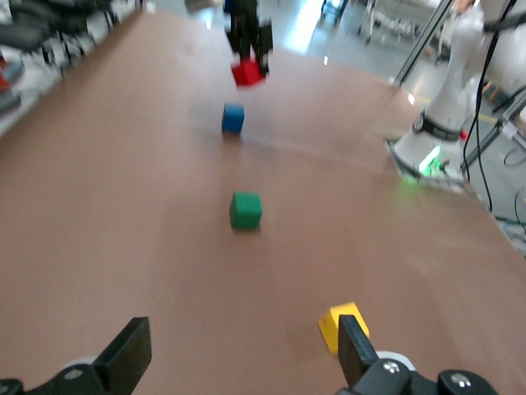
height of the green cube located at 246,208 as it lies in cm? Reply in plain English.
It's 5.1 cm tall.

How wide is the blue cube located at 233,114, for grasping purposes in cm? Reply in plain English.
Around 5.1 cm, I'd say.

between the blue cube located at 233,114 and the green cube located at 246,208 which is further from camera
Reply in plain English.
I'd go with the blue cube.

